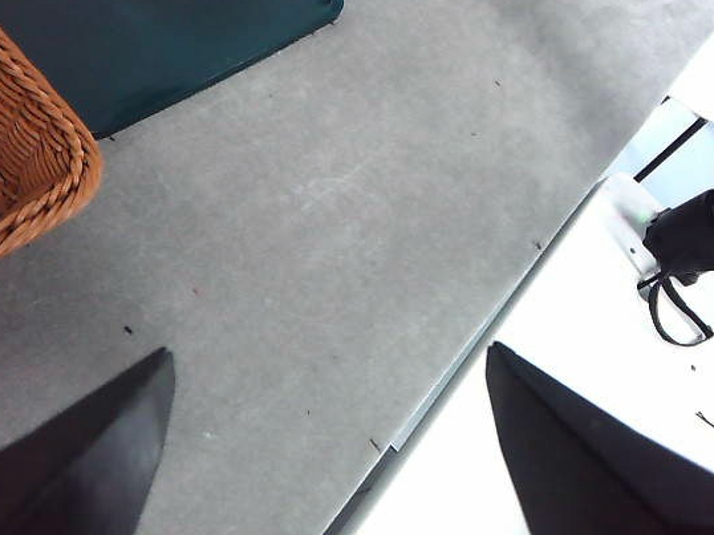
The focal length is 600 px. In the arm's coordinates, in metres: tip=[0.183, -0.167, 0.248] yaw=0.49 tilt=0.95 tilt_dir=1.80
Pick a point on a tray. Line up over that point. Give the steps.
Tray: at (124, 11)
Where the gripper would land: (182, 494)
Error right in the image ≈ -0.080 m
Error up in the image ≈ 0.298 m
Image right, in the arm's axes = (cos(yaw), sin(yaw)) = (cos(0.49), sin(0.49)) = (0.882, 0.471)
Image up, in the arm's axes = (-sin(yaw), cos(yaw)) = (-0.471, 0.882)
Move = error right × image right + error up × image up = -0.080 × (0.882, 0.471) + 0.298 × (-0.471, 0.882) = (-0.211, 0.225) m
Target = tip + move = (0.183, -0.167) + (-0.211, 0.225) = (-0.028, 0.058) m
Distance to move = √((-0.211)² + 0.225²) = 0.308 m
Lined up before moving (within 0.02 m)? 0.308 ≥ 0.02, so no
